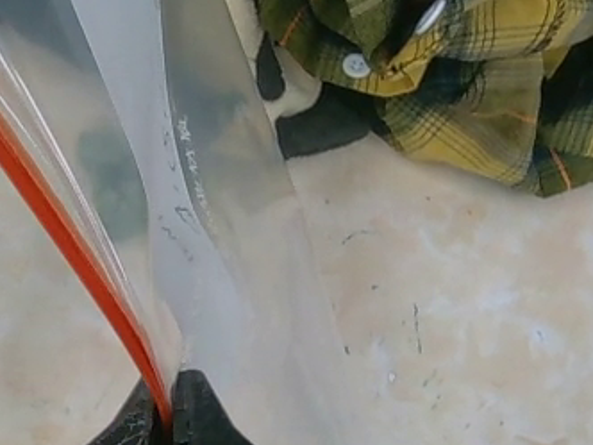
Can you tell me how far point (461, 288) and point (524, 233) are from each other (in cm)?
4.8

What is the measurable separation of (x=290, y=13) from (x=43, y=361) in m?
0.19

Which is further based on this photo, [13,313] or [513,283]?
[513,283]

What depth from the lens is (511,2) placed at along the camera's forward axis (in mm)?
282

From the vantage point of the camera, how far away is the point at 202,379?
13.2cm

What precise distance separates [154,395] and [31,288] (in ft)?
0.72

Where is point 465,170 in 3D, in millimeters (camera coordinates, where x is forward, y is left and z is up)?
(390, -88, 26)

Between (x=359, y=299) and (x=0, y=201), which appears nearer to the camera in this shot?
(x=0, y=201)

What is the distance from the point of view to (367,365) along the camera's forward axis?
34.7 centimetres

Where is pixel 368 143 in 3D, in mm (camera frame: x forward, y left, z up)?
(379, -36, 40)

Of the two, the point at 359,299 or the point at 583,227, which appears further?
the point at 583,227

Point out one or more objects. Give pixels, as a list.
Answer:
- clear zip-top bag (158, 86)

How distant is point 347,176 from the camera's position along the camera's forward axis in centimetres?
37.1

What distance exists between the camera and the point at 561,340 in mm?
377

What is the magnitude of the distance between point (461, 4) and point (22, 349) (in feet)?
0.75

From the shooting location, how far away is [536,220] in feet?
1.29

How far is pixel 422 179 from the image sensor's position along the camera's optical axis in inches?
15.03

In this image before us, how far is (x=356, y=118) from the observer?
36.6 cm
